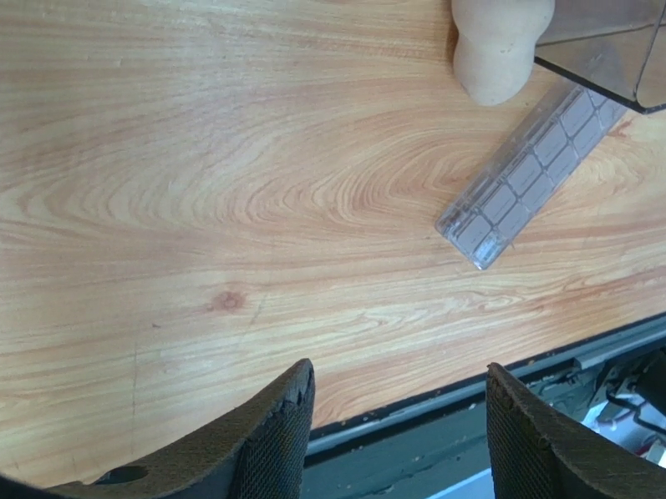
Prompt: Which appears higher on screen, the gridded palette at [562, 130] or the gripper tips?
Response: the gridded palette at [562, 130]

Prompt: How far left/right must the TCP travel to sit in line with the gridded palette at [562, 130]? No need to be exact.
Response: 3 inches to the right

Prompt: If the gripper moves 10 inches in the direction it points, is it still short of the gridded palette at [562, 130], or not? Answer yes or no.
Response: no

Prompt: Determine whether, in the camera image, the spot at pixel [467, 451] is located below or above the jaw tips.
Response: below

